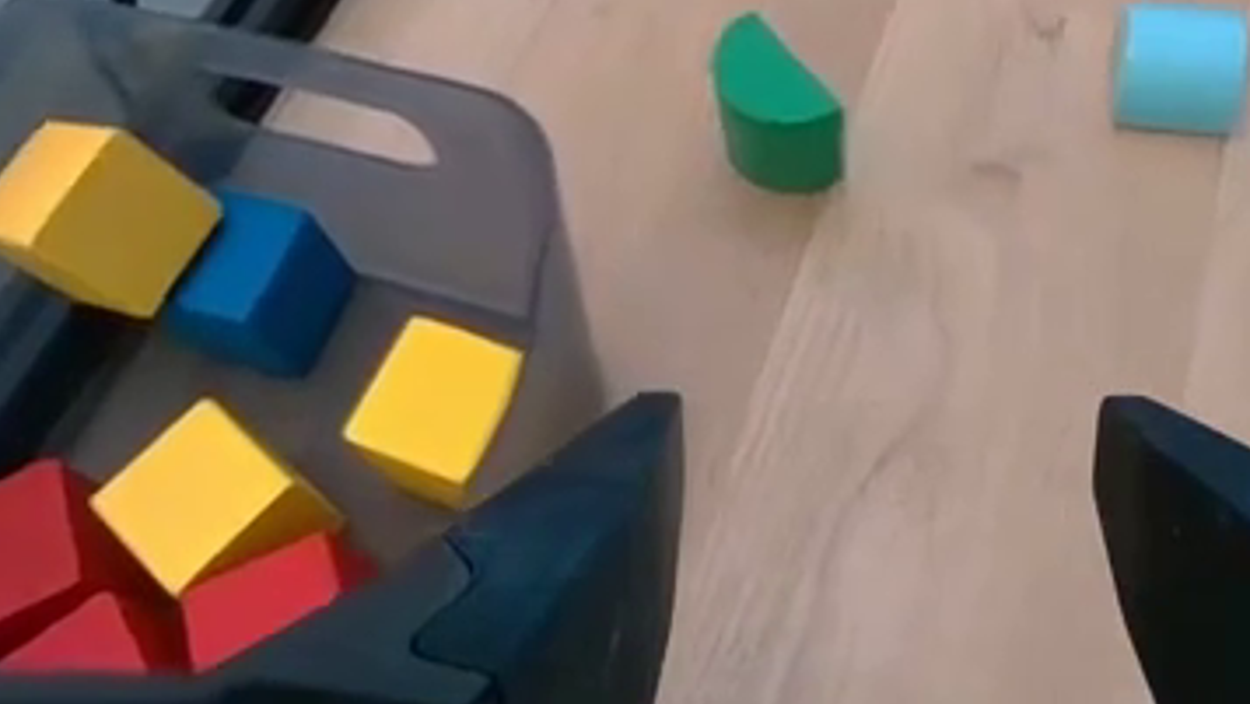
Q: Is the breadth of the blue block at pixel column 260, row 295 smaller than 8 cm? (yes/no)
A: yes
